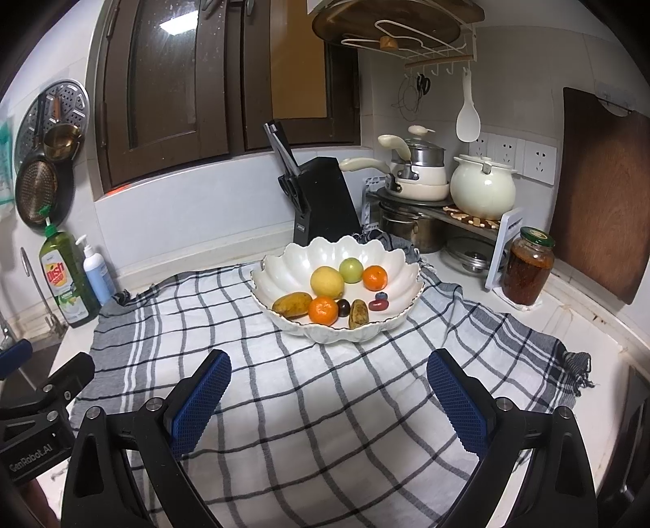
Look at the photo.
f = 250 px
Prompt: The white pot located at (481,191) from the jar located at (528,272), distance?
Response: 19.1 cm.

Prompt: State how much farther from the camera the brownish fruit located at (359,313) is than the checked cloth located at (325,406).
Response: 9.1 cm.

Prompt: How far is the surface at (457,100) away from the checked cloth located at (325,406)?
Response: 74.2 cm.

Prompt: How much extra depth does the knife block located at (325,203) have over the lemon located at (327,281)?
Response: 13.3 cm.

